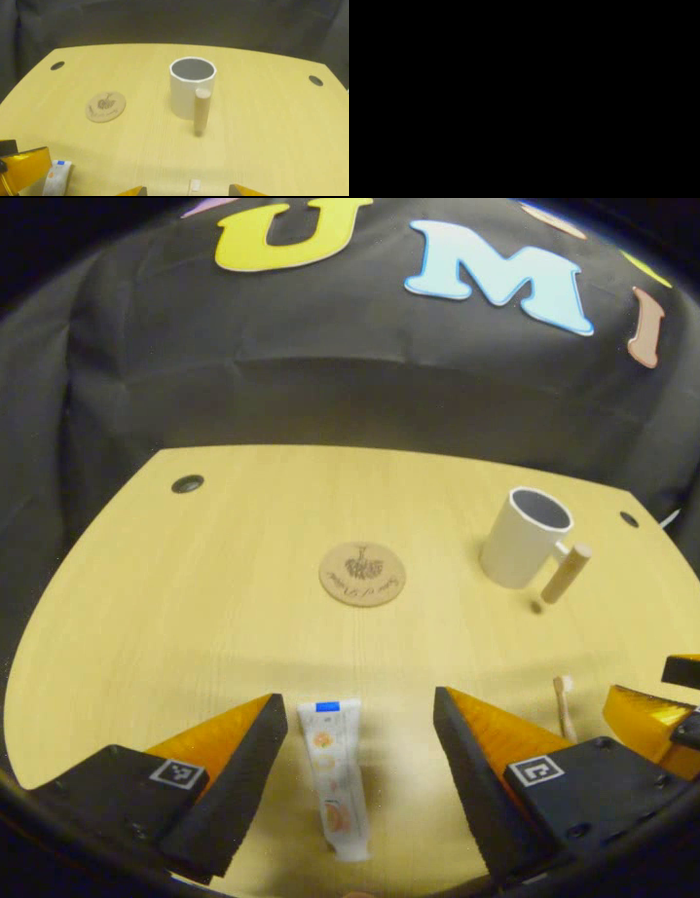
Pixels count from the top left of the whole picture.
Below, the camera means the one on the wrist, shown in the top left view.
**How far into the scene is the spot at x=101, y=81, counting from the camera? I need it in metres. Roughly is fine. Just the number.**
0.45

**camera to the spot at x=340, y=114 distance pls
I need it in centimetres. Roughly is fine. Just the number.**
33

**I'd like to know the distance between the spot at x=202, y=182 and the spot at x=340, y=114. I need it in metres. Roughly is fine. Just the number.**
0.44

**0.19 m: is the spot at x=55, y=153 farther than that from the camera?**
Yes

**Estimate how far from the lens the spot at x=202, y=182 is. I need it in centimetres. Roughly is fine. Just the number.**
24

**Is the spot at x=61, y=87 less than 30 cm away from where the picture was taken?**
No

